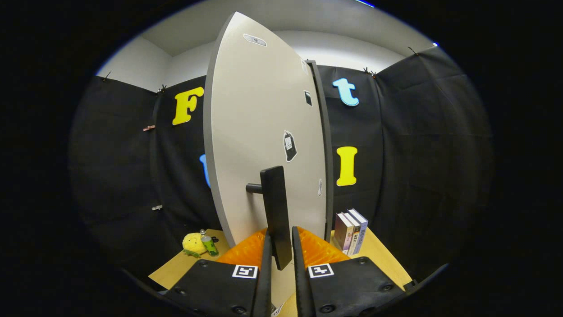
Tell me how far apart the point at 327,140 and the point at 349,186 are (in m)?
0.68

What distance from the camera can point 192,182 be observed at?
0.81 m

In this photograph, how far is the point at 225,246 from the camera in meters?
0.63

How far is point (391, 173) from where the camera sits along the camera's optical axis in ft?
2.62

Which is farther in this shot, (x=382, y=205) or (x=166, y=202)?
(x=382, y=205)

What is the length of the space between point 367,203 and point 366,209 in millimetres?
63

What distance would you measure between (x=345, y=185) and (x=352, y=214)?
1.175 ft

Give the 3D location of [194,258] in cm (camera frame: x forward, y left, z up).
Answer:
(48.3, 45.7, -57.8)

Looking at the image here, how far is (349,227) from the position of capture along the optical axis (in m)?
0.46

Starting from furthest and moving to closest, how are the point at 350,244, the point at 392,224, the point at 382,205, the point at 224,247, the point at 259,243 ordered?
the point at 382,205 > the point at 392,224 > the point at 224,247 > the point at 350,244 > the point at 259,243

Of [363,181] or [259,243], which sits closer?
[259,243]

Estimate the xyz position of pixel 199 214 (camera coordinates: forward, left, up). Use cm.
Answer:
(81.1, 55.1, -42.0)

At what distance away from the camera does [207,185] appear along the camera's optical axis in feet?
2.70

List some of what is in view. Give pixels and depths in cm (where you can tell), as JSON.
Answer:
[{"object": "pale shoe cabinet door", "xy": [257, 145]}, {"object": "yellow plush toy", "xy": [193, 244], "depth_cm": 51.4}]

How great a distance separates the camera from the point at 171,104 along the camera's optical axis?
0.79 meters

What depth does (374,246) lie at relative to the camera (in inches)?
19.28

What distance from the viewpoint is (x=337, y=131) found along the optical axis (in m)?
0.86

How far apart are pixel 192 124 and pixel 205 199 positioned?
554mm
